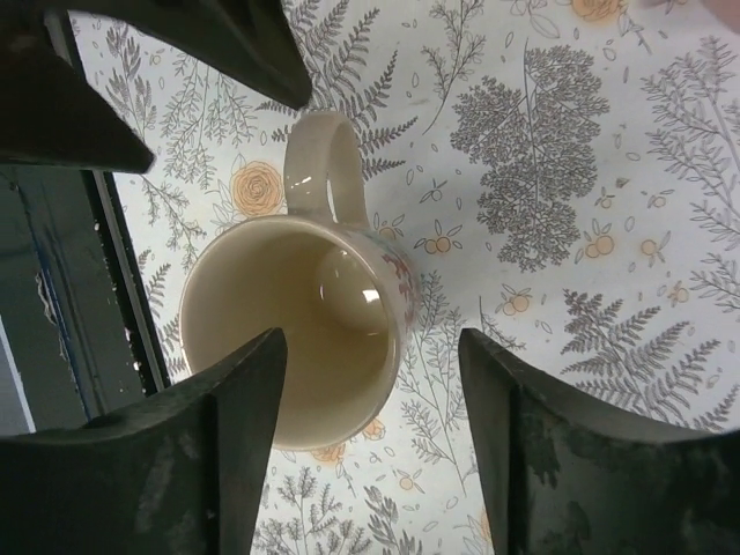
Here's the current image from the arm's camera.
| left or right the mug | Left |
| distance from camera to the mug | 28.3 cm |
